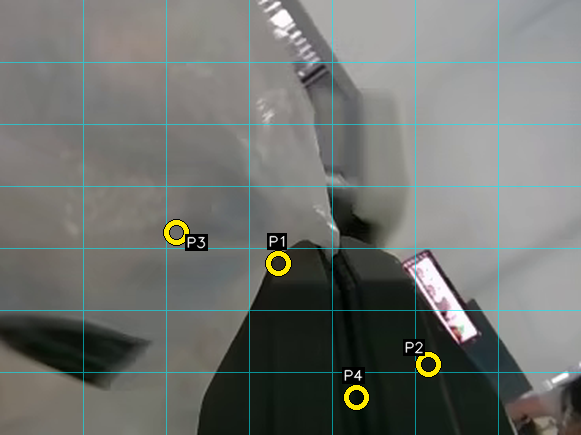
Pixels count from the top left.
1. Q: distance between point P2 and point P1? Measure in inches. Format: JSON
{"estimate_in": 1.1}
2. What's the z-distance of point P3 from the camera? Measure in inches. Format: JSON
{"estimate_in": 4.1}
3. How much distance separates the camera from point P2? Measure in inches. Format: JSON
{"estimate_in": 2.6}
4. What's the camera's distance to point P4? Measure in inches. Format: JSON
{"estimate_in": 2.5}
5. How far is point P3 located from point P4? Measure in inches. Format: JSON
{"estimate_in": 2.0}
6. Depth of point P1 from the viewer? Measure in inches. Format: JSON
{"estimate_in": 3.4}
